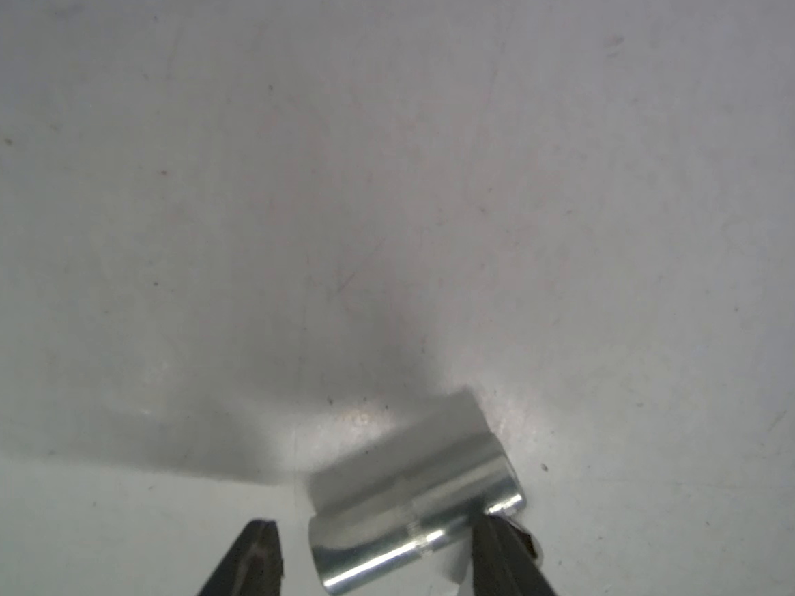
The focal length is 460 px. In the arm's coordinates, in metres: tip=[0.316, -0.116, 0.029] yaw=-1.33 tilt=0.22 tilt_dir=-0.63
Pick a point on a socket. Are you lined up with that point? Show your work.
Socket: pixel (417, 516)
Spot straight below the gripper: (347, 475)
Offset right in the picture ≈ 0.015 m
Offset up in the picture ≈ -0.004 m
Picture right, in the arm's axes = (cos(yaw), sin(yaw)) = (cos(-1.33), sin(-1.33)) = (0.238, -0.971)
Picture up, in the arm's axes = (-sin(yaw), cos(yaw)) = (0.971, 0.238)
Move = offset right × picture right + offset up × picture up = 0.015 × (0.238, -0.971) + (-0.004) × (0.971, 0.238) = (0.000, -0.016) m
Target = tip + move = (0.316, -0.116) + (0.000, -0.016) = (0.316, -0.132) m
Distance to move = √(0.000² + (-0.016)²) = 0.016 m
Lined up (within 0.02 m)? 0.016 < 0.02, so yes
